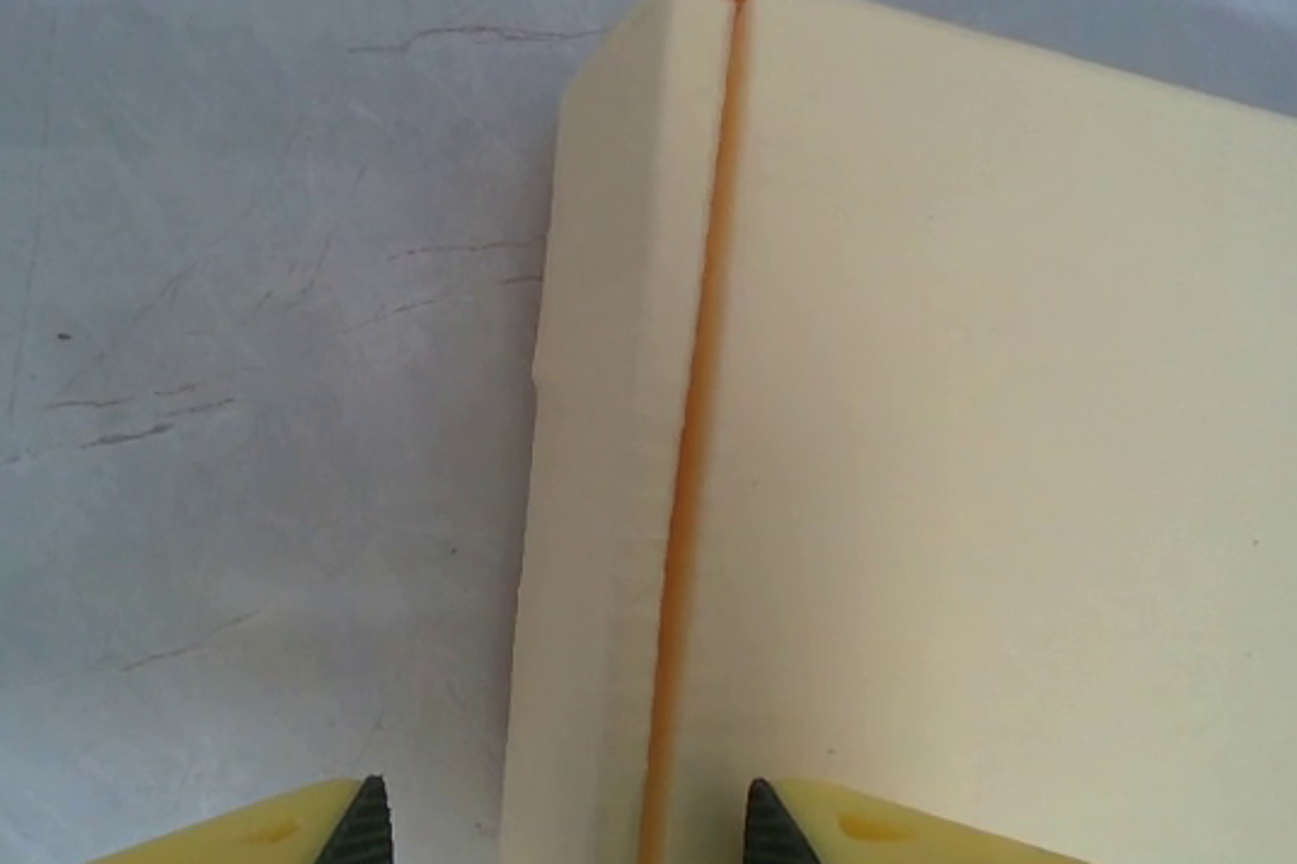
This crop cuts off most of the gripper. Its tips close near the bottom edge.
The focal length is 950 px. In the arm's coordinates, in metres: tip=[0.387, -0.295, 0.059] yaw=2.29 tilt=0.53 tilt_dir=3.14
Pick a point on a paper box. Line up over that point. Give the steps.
Paper box: at (1005, 516)
Going straight down, the gripper lands at: (544, 806)
Error right in the picture: about 0.051 m
Error up in the picture: about 0.029 m
Picture right, in the arm's axes = (cos(yaw), sin(yaw)) = (cos(2.29), sin(2.29)) = (-0.659, 0.752)
Picture up, in the arm's axes = (-sin(yaw), cos(yaw)) = (-0.752, -0.659)
Move = error right * picture right + error up * picture up = 0.051 * (-0.659, 0.752) + 0.029 * (-0.752, -0.659) = (-0.055, 0.019) m
New position = tip + move = (0.387, -0.295) + (-0.055, 0.019) = (0.332, -0.276) m
Distance to move = sqrt((-0.055)^2 + 0.019^2) = 0.058 m
Lined up before moving (within 0.02 m)? 0.058 >= 0.02, so no
